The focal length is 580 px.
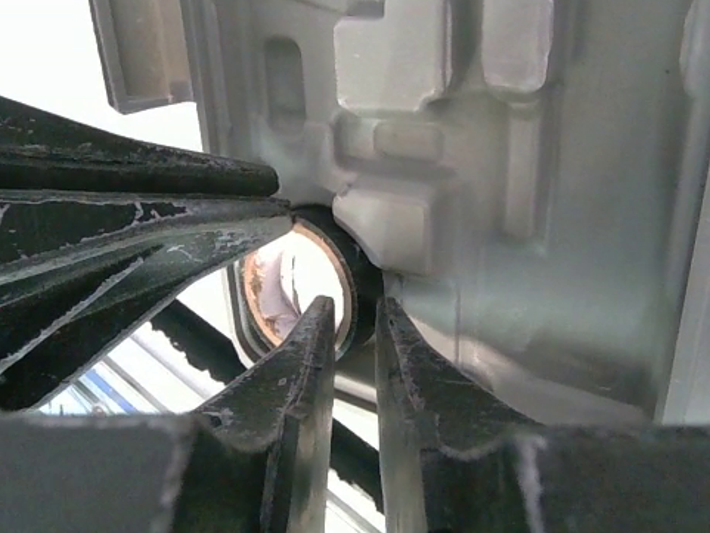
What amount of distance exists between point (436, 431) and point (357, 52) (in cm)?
8.7

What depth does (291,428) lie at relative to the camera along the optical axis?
71 millimetres

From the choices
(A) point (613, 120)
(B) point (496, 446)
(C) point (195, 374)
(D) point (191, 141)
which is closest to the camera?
(B) point (496, 446)

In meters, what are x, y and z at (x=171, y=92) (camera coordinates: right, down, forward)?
(-0.047, -0.045, 0.147)

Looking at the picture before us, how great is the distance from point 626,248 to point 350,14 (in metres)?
0.079

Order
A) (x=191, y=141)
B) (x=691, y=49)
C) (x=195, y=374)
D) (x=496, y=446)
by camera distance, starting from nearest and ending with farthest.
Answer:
(x=496, y=446) < (x=691, y=49) < (x=191, y=141) < (x=195, y=374)

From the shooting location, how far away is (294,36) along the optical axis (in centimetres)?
14.2

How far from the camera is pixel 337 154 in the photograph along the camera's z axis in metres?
0.148

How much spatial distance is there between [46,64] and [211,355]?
13.2 cm

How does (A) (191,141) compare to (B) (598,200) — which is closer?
(B) (598,200)

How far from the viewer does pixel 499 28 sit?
0.108 m

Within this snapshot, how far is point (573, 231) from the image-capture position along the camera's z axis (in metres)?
0.125

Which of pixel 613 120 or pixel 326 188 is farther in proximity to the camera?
pixel 326 188

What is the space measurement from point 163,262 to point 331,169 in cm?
4.9

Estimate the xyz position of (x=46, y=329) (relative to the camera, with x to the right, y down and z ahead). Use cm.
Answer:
(-6.3, 1.3, 11.9)

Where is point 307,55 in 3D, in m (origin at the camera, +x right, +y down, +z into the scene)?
(-0.012, -0.053, 0.141)

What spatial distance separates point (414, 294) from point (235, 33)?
0.083 m

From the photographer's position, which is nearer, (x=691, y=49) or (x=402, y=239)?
(x=691, y=49)

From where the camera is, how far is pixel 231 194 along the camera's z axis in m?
0.140

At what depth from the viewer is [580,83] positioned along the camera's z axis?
11.2 centimetres

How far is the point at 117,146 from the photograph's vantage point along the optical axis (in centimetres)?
11.4

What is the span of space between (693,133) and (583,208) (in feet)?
0.102

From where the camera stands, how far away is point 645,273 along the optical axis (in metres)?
0.119
